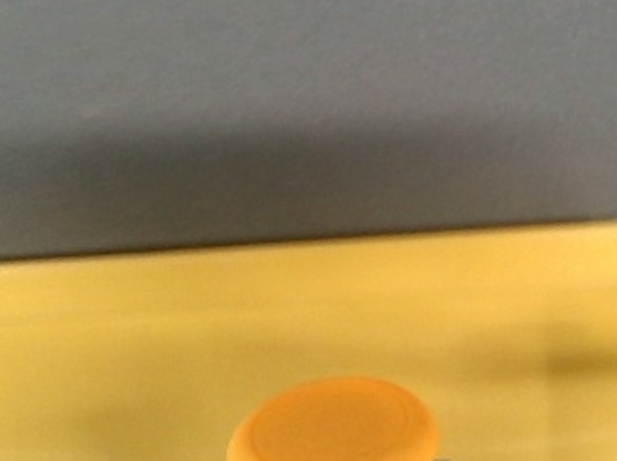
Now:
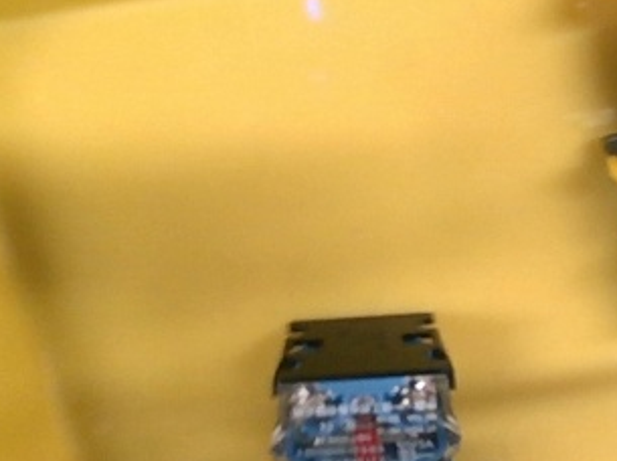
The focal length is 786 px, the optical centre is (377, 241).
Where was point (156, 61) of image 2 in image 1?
[14, 357]
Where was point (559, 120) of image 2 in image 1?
hidden
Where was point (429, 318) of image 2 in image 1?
out of view
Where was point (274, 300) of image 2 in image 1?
out of view
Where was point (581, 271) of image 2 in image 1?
out of view
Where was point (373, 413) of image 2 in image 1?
out of view
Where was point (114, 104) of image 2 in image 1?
out of view
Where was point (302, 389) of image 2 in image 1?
out of view
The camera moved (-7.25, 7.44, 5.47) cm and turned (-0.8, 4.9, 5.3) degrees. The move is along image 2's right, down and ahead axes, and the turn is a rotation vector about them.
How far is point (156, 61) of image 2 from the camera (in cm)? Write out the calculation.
Same point in image 1: (14, 357)
Lens distortion: small
Without the rotation = (14, 357) rotated by (0.8, -4.9, -5.3) degrees = (-58, 388)
Parallax in y = 388 - 61 = 327 px
Pixels from centre = 388 - 241 = 147 px
Depth = (focal length * move down - pixels from centre * move ahead) / parallax = (786 * 7.44 - 147 * 5.47) / 327 = (5847.84 - 804.09) / 327 = 5043.75 / 327 = 15.4 cm
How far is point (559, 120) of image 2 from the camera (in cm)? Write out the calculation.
Same point in image 1: hidden, so can't triangulate
Depth: about 16.2 cm
